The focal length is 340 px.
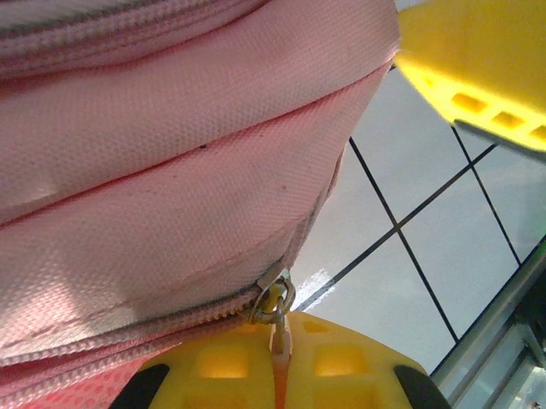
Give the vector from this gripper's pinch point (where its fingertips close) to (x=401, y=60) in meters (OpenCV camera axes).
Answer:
(0.037, -0.077, 0.004)

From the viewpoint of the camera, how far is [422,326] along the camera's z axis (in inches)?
9.21

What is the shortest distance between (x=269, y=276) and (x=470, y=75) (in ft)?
0.247

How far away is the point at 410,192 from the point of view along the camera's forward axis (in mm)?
244

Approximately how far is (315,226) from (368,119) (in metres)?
0.087

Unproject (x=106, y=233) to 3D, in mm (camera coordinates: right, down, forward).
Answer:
(-26, 4, 52)

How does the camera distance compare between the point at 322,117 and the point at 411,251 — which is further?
the point at 411,251

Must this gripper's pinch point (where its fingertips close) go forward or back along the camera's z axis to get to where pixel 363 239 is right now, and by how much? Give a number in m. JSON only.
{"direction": "forward", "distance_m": 0.128}

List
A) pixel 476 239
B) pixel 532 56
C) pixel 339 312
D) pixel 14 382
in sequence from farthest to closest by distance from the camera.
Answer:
pixel 476 239 → pixel 339 312 → pixel 532 56 → pixel 14 382

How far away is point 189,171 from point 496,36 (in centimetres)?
8.7

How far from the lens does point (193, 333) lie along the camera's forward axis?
0.070 metres

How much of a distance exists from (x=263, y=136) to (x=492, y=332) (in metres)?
0.288

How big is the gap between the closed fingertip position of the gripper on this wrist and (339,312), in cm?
12.5

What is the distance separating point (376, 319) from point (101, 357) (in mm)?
190

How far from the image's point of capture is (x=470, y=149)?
0.277 m

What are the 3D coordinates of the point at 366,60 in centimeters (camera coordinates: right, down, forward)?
(1.9, -2.9, 6.7)

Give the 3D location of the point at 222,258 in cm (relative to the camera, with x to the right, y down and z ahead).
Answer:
(-0.9, 0.9, 6.1)

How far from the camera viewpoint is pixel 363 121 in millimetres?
233

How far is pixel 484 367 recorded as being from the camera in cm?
25.4

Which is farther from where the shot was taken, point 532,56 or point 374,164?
point 374,164

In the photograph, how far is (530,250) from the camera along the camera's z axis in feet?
0.968

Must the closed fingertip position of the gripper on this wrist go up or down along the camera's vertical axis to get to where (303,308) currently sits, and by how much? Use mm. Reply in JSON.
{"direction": "down", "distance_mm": 25}

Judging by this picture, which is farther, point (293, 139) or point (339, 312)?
point (339, 312)

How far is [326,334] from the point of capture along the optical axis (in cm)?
7.7

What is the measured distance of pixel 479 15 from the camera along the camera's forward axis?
0.290 ft

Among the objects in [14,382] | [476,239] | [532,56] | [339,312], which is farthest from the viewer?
[476,239]

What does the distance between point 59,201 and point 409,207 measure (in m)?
0.232
